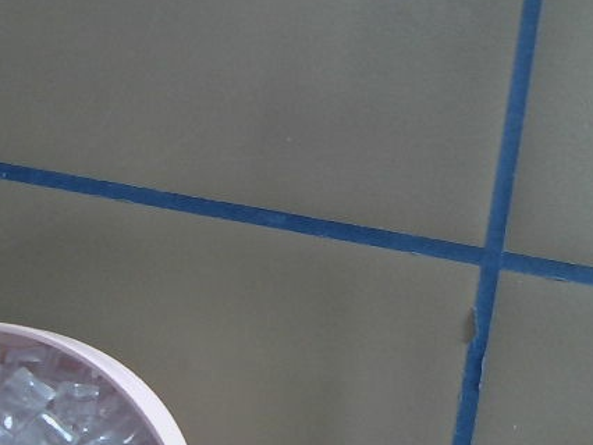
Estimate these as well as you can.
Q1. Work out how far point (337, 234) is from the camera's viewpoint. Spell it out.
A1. thirty-seven centimetres

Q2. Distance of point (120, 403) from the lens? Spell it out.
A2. thirty-three centimetres

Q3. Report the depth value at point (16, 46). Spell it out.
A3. forty centimetres

